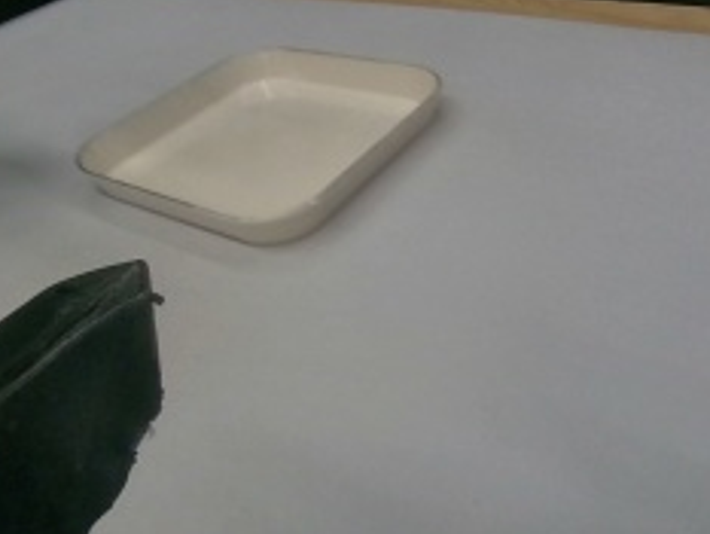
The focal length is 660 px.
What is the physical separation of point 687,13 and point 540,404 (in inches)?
14.77

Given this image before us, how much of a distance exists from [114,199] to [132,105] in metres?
0.12

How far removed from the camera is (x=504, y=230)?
0.27m

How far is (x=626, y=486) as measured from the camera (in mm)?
174

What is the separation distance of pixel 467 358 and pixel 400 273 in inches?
2.02

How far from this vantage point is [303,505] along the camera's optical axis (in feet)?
0.62

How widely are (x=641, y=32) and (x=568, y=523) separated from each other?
1.077 feet

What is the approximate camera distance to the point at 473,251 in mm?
260

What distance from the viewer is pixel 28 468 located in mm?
64

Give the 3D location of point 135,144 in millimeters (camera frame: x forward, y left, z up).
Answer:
(368, 118, 66)

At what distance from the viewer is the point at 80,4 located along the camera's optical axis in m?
0.63

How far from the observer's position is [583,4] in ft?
1.59

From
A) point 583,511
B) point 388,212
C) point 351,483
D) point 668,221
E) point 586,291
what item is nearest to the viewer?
point 583,511

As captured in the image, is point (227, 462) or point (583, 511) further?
point (227, 462)

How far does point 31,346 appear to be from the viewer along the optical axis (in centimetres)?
6.8

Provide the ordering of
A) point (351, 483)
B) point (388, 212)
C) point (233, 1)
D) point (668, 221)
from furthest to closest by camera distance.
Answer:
point (233, 1) → point (388, 212) → point (668, 221) → point (351, 483)

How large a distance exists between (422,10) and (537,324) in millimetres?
328

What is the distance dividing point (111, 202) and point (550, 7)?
0.35 metres

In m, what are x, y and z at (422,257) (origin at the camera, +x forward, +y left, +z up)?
(0.262, -0.027, 0.004)

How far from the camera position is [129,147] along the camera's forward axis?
0.36 m

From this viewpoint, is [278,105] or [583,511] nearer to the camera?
[583,511]

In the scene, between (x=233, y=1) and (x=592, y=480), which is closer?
(x=592, y=480)

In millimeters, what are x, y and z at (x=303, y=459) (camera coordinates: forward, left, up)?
(201, 15, -57)
